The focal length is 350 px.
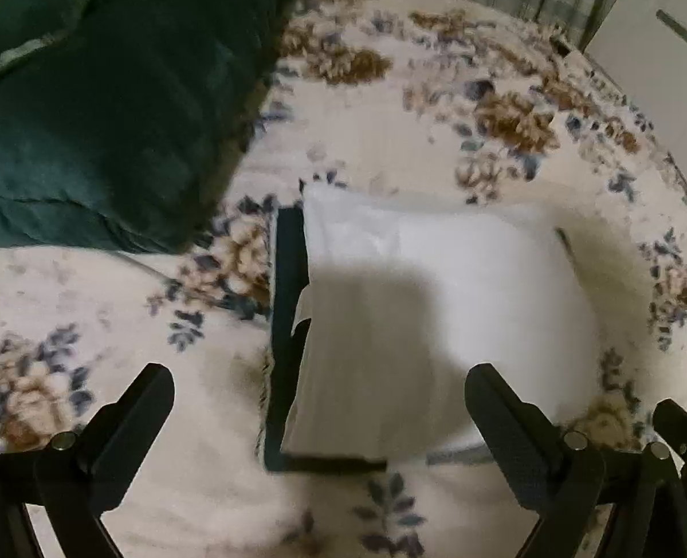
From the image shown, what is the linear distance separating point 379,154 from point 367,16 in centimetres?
41.4

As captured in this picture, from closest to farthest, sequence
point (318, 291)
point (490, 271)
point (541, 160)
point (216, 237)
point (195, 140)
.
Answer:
point (318, 291), point (490, 271), point (195, 140), point (216, 237), point (541, 160)

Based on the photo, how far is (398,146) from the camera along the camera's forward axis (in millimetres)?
398

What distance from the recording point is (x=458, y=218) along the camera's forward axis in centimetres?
26.4

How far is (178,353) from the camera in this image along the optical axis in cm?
27.4

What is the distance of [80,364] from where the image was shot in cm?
25.1

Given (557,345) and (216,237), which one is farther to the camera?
(216,237)

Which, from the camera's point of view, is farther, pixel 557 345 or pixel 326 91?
pixel 326 91

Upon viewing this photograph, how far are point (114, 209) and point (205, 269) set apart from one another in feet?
0.341

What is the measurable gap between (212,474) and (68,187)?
0.924 feet

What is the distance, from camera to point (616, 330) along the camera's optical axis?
326 mm

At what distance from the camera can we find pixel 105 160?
0.235 metres

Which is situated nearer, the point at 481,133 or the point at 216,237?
the point at 216,237

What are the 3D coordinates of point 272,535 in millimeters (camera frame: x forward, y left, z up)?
(218, 52, -204)

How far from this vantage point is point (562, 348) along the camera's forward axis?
0.220 meters

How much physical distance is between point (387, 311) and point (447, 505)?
0.188 meters

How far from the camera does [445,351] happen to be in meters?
0.213

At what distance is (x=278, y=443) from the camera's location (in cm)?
22.3

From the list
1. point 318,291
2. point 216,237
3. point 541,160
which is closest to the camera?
point 318,291

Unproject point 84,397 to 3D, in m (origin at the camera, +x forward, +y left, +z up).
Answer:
(0.239, 0.231, -0.111)

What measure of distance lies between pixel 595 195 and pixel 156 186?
55.5 cm

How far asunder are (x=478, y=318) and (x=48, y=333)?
39.0cm

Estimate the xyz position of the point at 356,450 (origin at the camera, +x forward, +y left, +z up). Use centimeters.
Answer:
(18.8, -0.9, -10.1)
